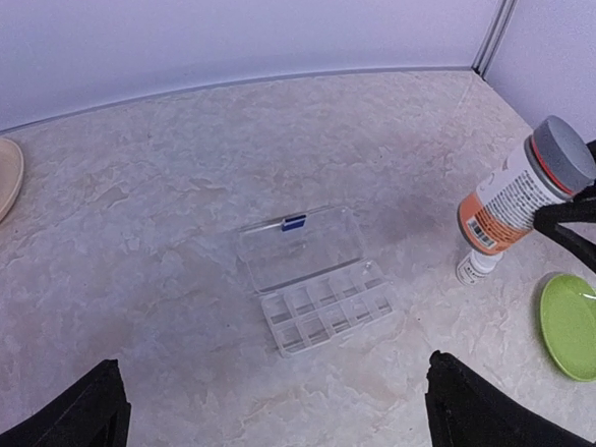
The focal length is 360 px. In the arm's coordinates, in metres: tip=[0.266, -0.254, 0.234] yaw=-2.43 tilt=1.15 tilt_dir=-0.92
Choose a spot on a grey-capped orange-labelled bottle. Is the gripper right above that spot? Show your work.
Grey-capped orange-labelled bottle: pixel (549, 167)
Where the gripper would land: (248, 428)
Gap right in the image ≈ 0.171 m
Gap up in the image ≈ 0.103 m
Image right, in the arm's axes = (cos(yaw), sin(yaw)) = (cos(-2.43), sin(-2.43)) = (-0.757, -0.653)
Image up, in the arm's axes = (-sin(yaw), cos(yaw)) = (0.653, -0.757)
Move = gap right × image right + gap up × image up = 0.171 × (-0.757, -0.653) + 0.103 × (0.653, -0.757) = (-0.062, -0.190) m
New position = tip + move = (0.266, -0.254) + (-0.062, -0.190) = (0.204, -0.444) m
Length of the move = √((-0.062)² + (-0.190)²) = 0.200 m
Lined up (within 0.02 m)? 0.200 ≥ 0.02, so no
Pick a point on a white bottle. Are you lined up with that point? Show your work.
White bottle: pixel (477, 264)
Where the gripper would land: (248, 428)
Gap right in the image ≈ 0.243 m
Gap up in the image ≈ 0.142 m
Image right, in the arm's axes = (cos(yaw), sin(yaw)) = (cos(-2.43), sin(-2.43)) = (-0.757, -0.653)
Image up, in the arm's axes = (-sin(yaw), cos(yaw)) = (0.653, -0.757)
Move = gap right × image right + gap up × image up = 0.243 × (-0.757, -0.653) + 0.142 × (0.653, -0.757) = (-0.091, -0.266) m
New position = tip + move = (0.266, -0.254) + (-0.091, -0.266) = (0.175, -0.520) m
Length of the move = √((-0.091)² + (-0.266)²) = 0.281 m
Lined up (within 0.02 m)? 0.281 ≥ 0.02, so no
